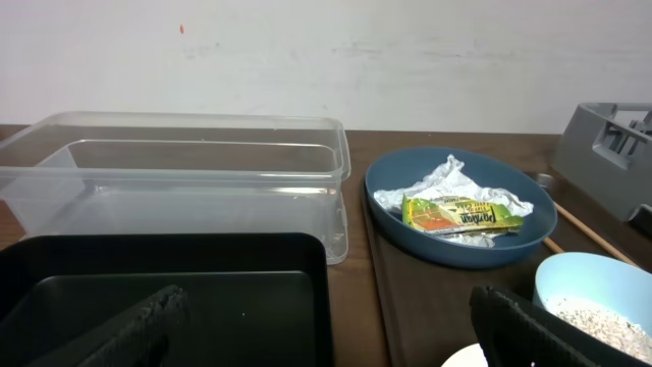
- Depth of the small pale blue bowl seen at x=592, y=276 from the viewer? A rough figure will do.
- About 11 inches
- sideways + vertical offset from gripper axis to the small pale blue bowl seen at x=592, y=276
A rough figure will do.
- 9 inches to the right and 5 inches down
